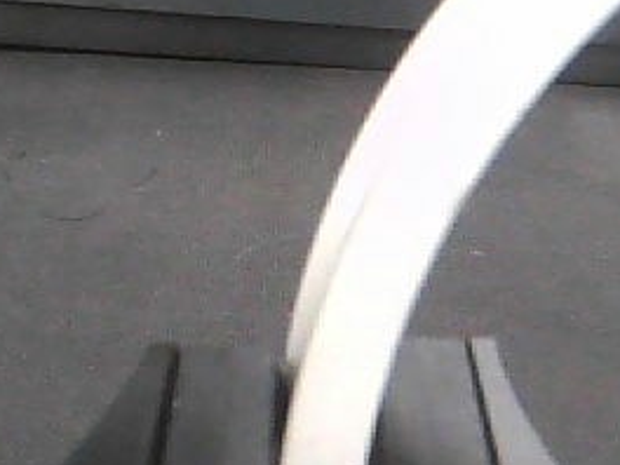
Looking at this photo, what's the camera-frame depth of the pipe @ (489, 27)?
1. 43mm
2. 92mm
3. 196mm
2.
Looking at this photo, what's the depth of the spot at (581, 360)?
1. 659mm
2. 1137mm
1.
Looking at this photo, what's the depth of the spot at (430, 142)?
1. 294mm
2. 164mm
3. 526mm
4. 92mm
4.
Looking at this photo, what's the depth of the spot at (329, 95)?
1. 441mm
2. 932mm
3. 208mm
2.
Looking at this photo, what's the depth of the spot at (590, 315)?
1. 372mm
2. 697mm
2.
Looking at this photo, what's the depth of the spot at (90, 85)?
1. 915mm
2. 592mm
1.
